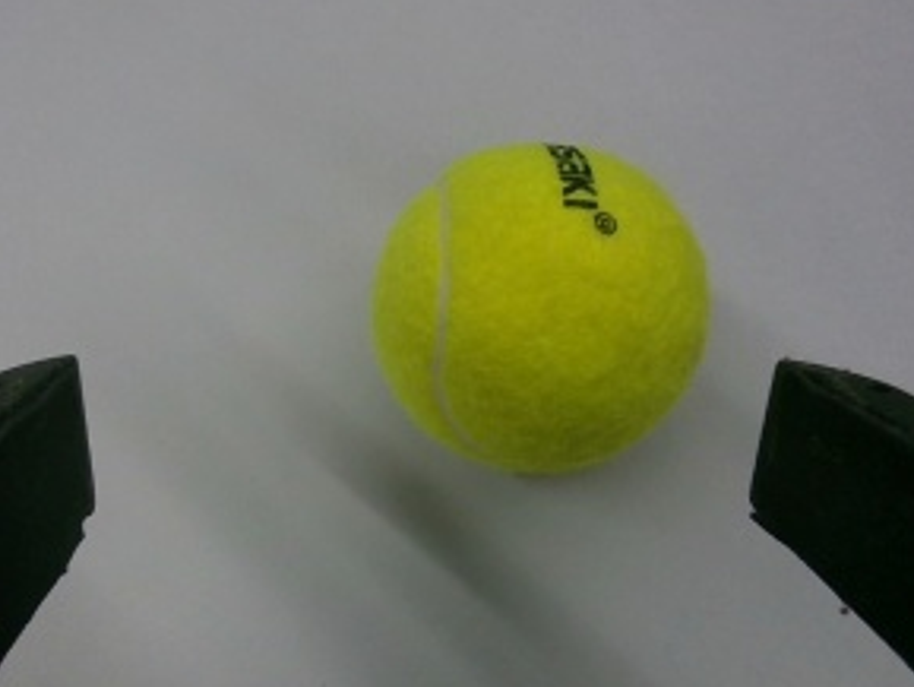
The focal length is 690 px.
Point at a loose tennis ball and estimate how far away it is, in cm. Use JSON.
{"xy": [539, 311], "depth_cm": 11.0}
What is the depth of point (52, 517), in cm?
8.0
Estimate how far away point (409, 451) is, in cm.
16.6
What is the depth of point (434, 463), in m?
0.165
